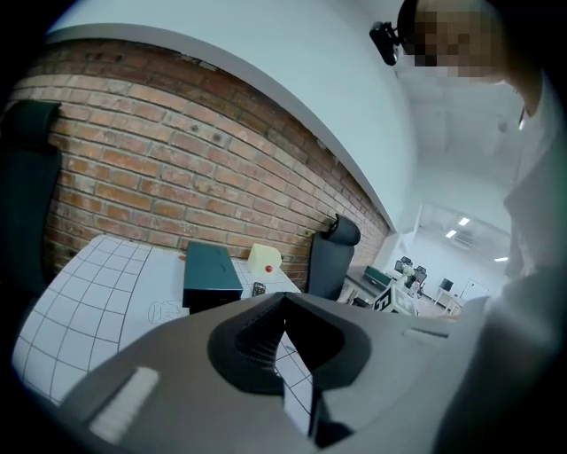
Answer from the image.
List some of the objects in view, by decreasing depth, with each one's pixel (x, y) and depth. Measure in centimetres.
- dark green box: [380, 280]; 96.8 cm
- black office chair: [331, 254]; 80.0 cm
- pale yellow box: [263, 261]; 52.1 cm
- black remote control: [259, 288]; 43.8 cm
- dark green box: [211, 280]; 30.7 cm
- white desk: [398, 301]; 17.2 cm

